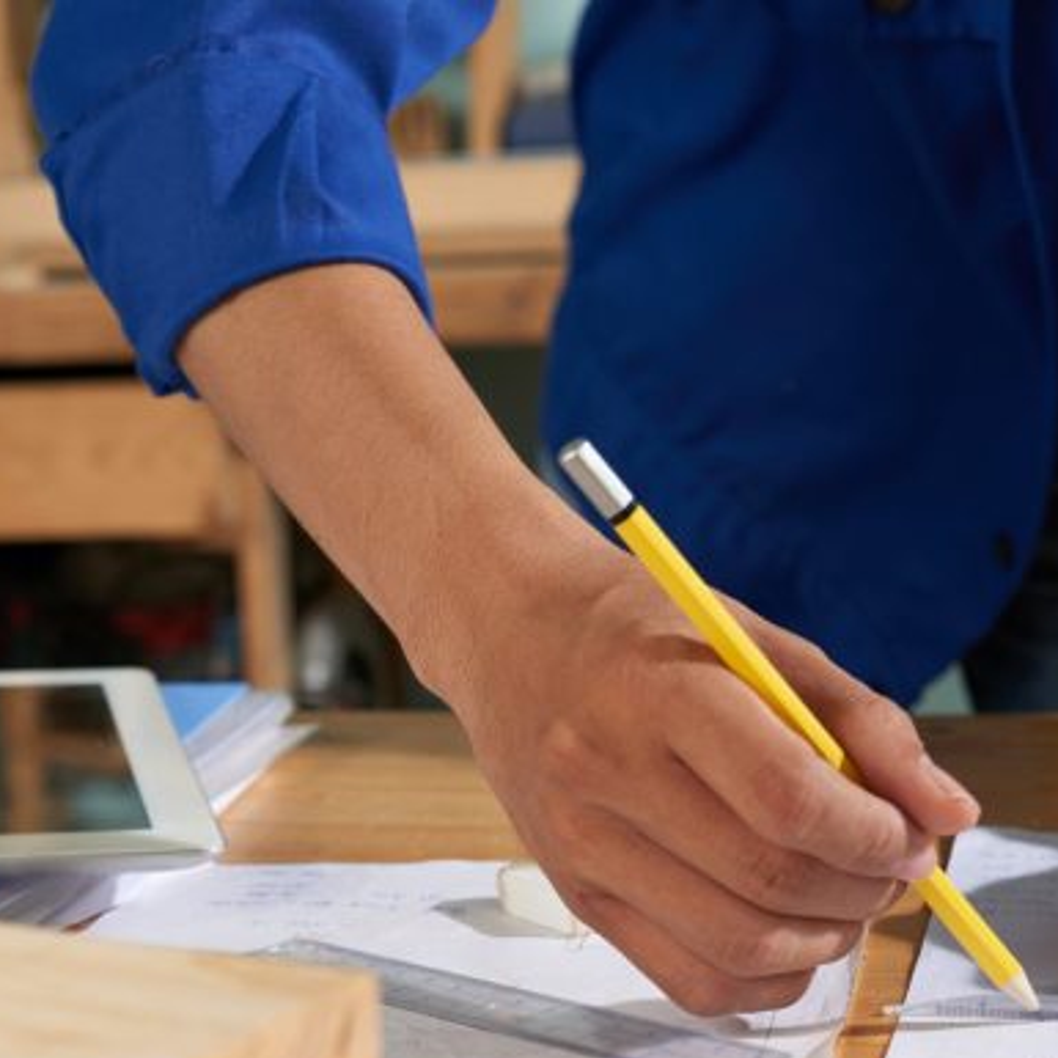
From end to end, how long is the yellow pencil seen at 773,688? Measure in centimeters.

20.4cm

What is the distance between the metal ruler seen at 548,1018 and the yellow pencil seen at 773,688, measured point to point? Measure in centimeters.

11.2cm

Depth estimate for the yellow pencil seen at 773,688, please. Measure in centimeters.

103.4cm

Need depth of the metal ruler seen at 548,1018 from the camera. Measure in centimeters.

105.2cm

